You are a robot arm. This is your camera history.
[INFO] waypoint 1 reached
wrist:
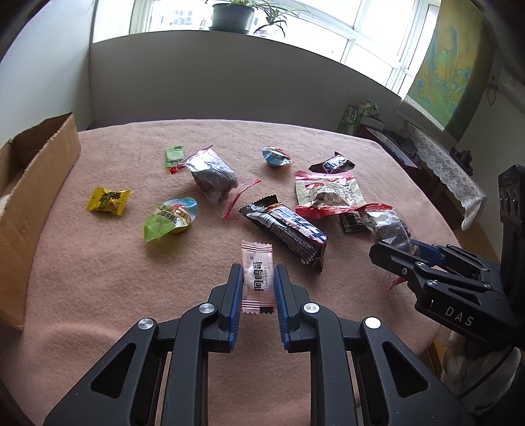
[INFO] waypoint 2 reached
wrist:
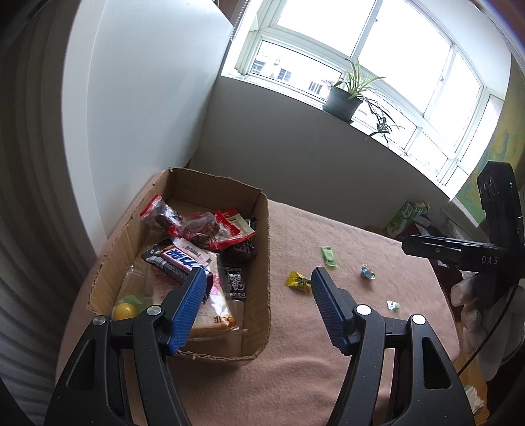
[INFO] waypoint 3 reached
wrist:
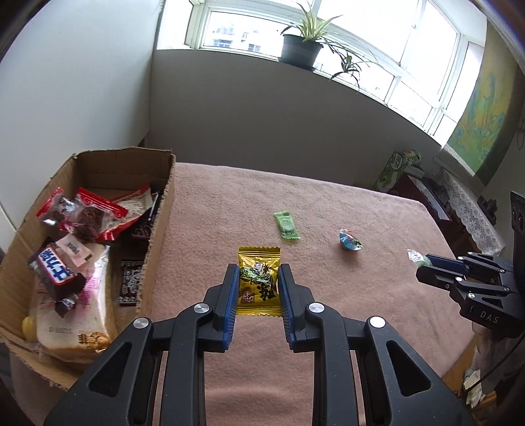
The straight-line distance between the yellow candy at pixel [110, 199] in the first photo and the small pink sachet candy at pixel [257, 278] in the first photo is 0.15 m.
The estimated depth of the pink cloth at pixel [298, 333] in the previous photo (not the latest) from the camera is 0.23 m.
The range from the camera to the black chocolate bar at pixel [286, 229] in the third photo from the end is 0.16 m.
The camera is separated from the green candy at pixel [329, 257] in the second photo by 0.35 m.
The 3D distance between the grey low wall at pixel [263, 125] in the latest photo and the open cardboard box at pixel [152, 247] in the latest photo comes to 0.67 m.
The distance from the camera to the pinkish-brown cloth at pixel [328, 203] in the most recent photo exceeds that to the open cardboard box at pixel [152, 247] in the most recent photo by 0.19 m.
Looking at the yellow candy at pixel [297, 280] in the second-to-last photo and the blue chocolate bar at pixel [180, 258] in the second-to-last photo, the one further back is the yellow candy.
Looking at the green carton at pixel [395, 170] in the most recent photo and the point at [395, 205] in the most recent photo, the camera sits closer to the point at [395, 205] in the most recent photo.
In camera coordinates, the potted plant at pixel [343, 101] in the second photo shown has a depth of 0.64 m.
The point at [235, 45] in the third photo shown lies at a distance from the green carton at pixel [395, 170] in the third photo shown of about 1.26 m.
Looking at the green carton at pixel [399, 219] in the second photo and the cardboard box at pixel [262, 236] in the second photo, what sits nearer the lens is the cardboard box.
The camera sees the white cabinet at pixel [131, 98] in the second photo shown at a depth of 0.19 m.
